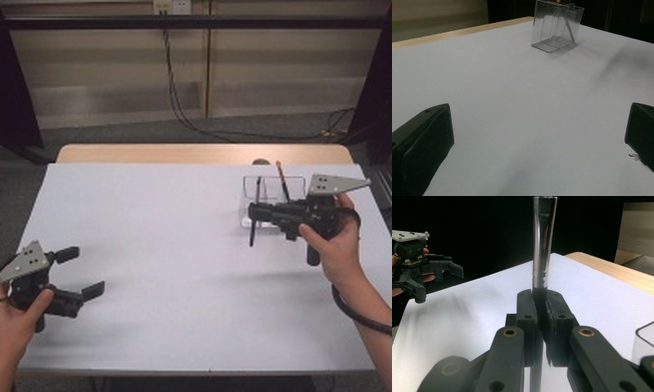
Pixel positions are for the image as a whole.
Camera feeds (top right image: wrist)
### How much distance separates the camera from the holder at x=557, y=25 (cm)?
37 cm

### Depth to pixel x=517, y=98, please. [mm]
260 mm

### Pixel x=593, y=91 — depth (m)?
0.30 m

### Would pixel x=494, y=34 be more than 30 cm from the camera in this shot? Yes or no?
yes

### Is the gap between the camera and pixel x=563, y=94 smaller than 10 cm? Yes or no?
no

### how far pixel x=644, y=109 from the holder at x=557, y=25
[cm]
34 cm

